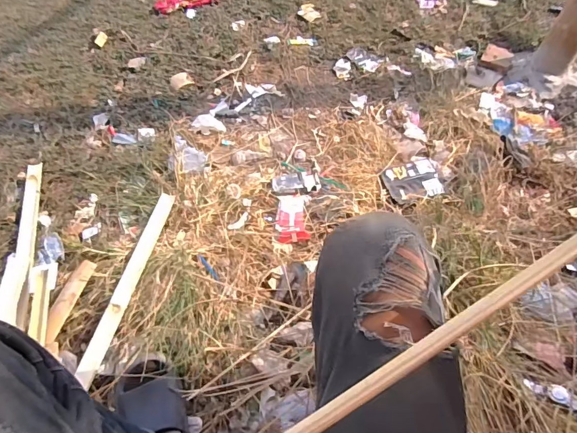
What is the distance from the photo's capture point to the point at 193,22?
134.7 centimetres

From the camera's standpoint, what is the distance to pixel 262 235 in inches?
37.35

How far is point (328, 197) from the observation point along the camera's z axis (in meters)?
1.004

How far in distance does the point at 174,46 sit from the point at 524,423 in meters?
1.365

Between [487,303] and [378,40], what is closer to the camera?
[487,303]

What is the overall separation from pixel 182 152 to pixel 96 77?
46.4 centimetres

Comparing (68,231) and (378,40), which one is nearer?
(68,231)

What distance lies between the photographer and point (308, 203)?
1000 millimetres

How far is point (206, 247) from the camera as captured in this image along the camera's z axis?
921 millimetres

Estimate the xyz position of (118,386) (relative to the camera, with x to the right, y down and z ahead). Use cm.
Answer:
(-31.8, 31.6, 73.1)

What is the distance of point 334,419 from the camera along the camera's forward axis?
0.293 m

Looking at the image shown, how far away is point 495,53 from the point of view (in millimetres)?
1341

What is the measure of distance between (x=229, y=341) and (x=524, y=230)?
2.505ft

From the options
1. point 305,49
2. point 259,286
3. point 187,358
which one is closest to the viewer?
point 187,358

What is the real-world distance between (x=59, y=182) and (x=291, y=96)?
71.4 centimetres

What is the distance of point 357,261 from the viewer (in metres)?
0.369

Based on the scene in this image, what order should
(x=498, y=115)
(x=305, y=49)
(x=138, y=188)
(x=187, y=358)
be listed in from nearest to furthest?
(x=187, y=358) → (x=138, y=188) → (x=498, y=115) → (x=305, y=49)

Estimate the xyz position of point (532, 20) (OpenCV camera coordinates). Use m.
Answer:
(0.870, -0.704, 1.408)

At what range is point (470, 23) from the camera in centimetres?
143.4

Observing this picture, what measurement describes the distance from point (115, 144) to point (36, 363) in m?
0.779

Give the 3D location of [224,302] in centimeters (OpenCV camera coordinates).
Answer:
(-13.9, 18.4, 85.0)

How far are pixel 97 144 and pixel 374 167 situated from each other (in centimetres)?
77.8
